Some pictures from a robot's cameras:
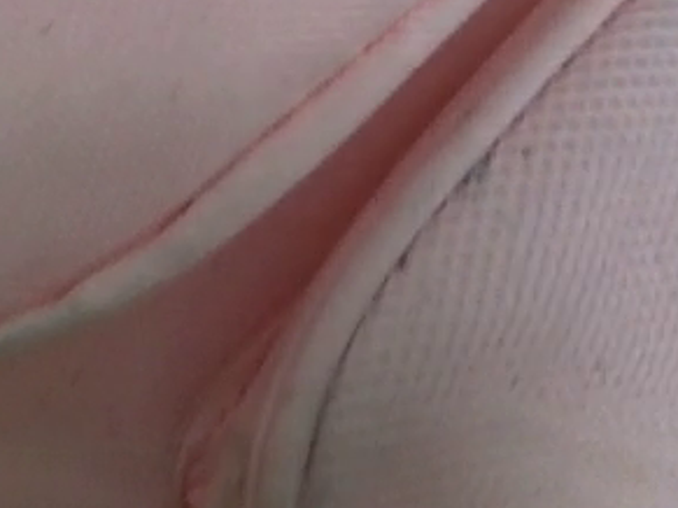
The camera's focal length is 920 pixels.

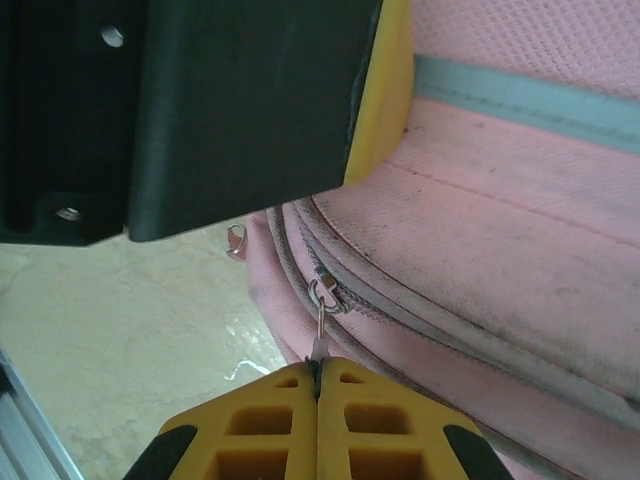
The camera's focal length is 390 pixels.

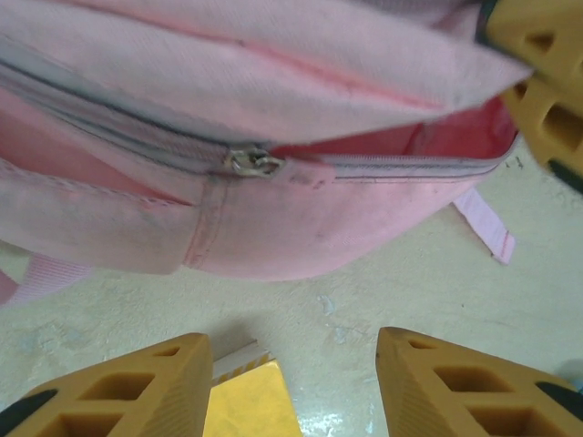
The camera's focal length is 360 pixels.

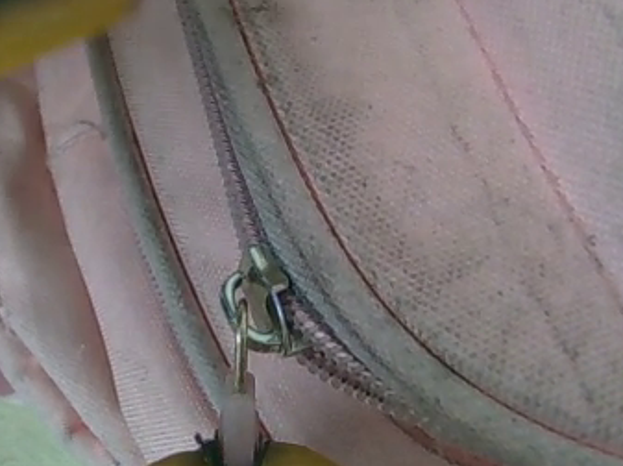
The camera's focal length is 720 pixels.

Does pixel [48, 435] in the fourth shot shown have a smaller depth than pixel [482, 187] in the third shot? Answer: Yes.
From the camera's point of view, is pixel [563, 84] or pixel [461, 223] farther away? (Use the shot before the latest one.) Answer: pixel [461, 223]
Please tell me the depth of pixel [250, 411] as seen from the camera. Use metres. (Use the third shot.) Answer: 0.18
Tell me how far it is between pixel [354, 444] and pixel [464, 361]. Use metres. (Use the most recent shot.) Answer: 0.02
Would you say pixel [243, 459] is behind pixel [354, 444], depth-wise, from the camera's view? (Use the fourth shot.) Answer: No.
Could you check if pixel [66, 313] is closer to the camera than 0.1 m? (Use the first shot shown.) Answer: Yes.
